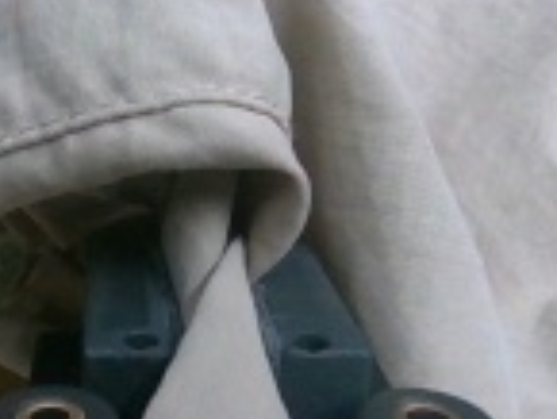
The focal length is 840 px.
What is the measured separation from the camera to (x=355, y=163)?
105 mm

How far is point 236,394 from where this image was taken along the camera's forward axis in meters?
0.08

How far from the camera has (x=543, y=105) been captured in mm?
174

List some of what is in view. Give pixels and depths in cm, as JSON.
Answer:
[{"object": "beige cloth", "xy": [451, 128], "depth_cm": 17.2}]

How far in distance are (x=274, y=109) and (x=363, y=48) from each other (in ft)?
0.06

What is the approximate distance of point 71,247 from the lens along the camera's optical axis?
0.11 meters

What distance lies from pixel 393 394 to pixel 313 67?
0.04 meters

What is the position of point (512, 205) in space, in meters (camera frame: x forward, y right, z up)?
(0.166, 0.042, 0.000)

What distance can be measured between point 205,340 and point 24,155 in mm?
28

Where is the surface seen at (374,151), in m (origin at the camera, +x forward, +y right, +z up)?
(0.105, 0.011, 0.007)

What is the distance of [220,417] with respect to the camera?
3.08 inches

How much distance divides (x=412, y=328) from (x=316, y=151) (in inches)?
0.98

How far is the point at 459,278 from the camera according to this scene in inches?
4.09

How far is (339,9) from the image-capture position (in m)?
0.10

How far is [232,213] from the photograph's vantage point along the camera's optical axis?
0.322ft
